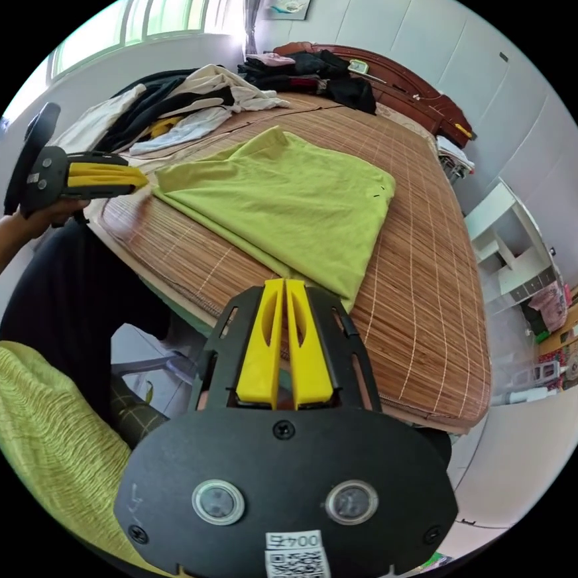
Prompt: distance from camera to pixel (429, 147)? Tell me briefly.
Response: Around 916 mm.

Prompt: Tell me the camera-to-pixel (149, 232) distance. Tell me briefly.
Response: About 189 mm from the camera.

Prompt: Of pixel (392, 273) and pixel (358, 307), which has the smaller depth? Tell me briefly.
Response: Pixel (358, 307), it seems.

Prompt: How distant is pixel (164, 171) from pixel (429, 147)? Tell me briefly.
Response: My estimate is 1723 mm.

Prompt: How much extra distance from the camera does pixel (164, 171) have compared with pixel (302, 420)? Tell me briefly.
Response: Around 152 mm deeper.

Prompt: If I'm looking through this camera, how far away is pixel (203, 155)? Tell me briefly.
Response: Close to 313 mm.

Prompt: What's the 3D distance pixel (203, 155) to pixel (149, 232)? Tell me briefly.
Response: About 250 mm, straight-line.

